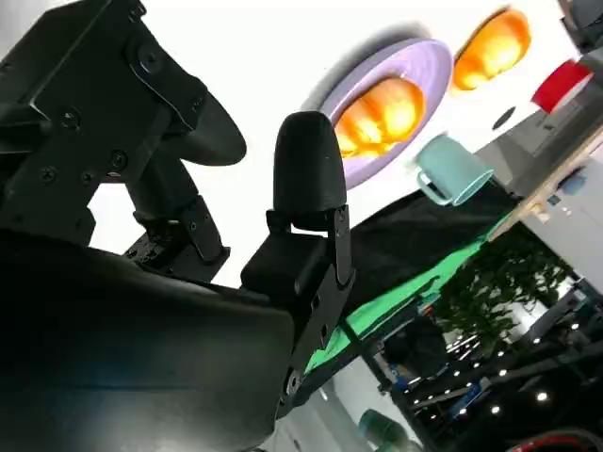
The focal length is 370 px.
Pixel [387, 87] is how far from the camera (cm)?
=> 34.3 centimetres.
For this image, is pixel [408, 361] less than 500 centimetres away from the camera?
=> Yes.
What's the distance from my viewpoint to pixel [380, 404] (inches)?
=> It's about 67.8 inches away.
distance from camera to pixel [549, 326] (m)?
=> 4.684 metres or so.
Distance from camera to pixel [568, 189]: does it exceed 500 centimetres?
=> No.
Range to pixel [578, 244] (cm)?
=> About 250.3 centimetres from the camera.
